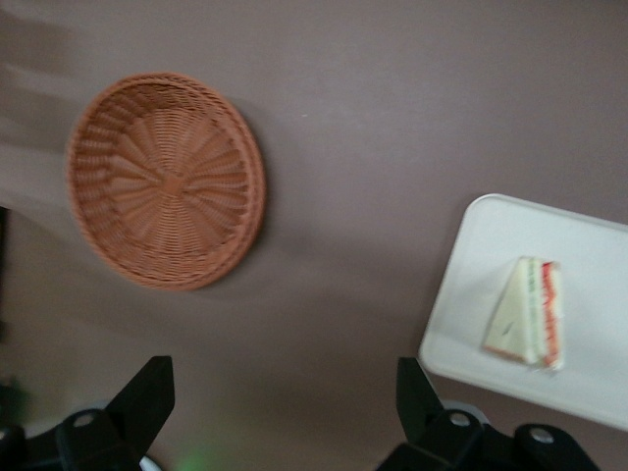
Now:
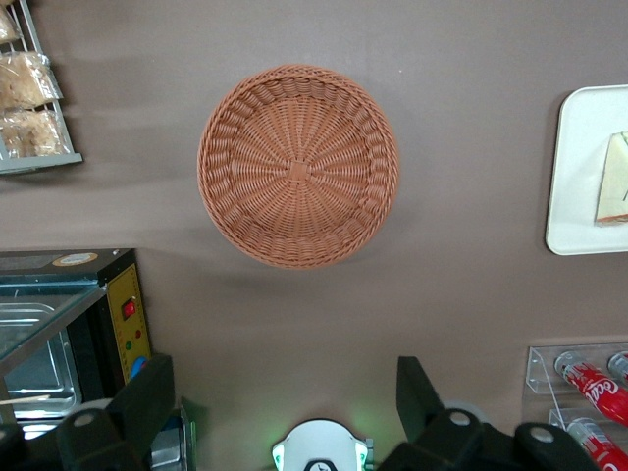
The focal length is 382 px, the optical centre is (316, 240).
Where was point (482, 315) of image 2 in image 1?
[334, 406]
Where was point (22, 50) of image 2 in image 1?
out of view
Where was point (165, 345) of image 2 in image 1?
[12, 316]
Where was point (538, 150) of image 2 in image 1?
[434, 246]
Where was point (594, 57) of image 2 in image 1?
[516, 165]
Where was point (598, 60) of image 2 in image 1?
[519, 169]
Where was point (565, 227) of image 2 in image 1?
[447, 342]
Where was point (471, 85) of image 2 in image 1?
[375, 153]
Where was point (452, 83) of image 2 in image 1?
[356, 145]
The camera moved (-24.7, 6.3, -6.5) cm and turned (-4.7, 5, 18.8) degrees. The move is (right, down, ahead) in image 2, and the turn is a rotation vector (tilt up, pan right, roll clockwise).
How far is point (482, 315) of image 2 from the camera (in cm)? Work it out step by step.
Same point in image 1: (334, 406)
Lens distortion: small
Without the rotation = (334, 406) rotated by (4.7, -5, -18.8) degrees = (347, 361)
Shift in x = 347 - 482 = -135 px
Pixels from centre = 347 - 316 = 31 px
Depth = (focal length * move right - pixels from centre * move ahead) / shift = (382 * (-24.7) - 31 * (-6.5)) / (-135) = (-9435.4 - (-201.5)) / (-135) = -9233.9 / (-135) = 68.4 cm
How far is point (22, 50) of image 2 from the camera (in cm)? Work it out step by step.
Same point in image 1: out of view, so can't triangulate
Estimated depth ≈ 54.9 cm
